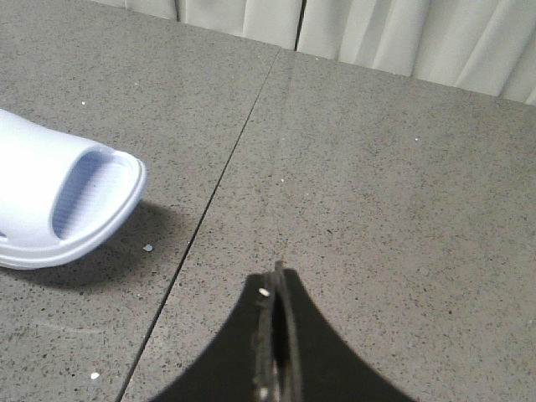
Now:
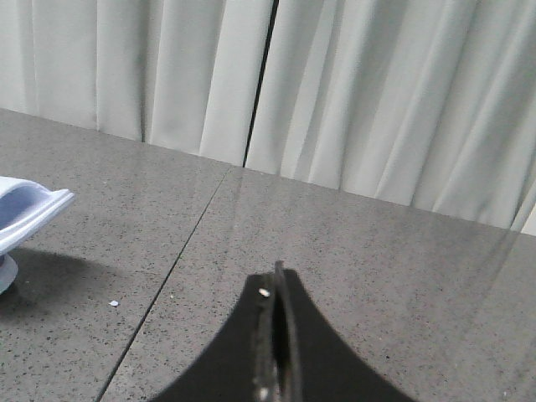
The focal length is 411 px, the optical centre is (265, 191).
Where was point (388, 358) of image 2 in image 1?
[450, 313]
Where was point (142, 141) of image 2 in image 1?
[177, 21]
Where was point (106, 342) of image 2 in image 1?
[141, 298]
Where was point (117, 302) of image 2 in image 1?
[152, 247]
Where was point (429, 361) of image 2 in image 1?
[498, 317]
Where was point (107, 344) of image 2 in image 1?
[142, 300]
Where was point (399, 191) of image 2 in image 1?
[489, 75]
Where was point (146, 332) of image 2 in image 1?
[182, 284]
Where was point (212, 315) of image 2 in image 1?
[253, 260]
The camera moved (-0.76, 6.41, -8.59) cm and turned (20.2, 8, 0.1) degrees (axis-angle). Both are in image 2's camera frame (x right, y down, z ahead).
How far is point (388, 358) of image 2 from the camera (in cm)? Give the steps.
In image 1: (450, 313)
Lens distortion: small
Corrected for the turn = (450, 313) rotated by (-20.2, -8, -0.1) degrees = (412, 484)
Shift in y = 484 - 358 = 126 px
Pixels from centre = 484 - 191 = 293 px
Depth = (focal length * move down - pixels from centre * move ahead) / shift = (411 * 6.41 - 293 * (-8.59)) / 126 = (2634.51 - (-2516.87)) / 126 = 5151.38 / 126 = 40.9 cm
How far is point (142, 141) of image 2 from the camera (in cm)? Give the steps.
In image 1: (177, 21)
Lens distortion: small
Corrected for the turn = (177, 21) rotated by (-20.2, -8, -0.1) degrees = (123, 172)
Shift in y = 172 - 141 = 31 px
Pixels from centre = 172 - 191 = -19 px
Depth = (focal length * move down - pixels from centre * move ahead) / shift = (411 * 6.41 - (-19) * (-8.59)) / 31 = (2634.51 - 163.21) / 31 = 2471.3 / 31 = 79.7 cm
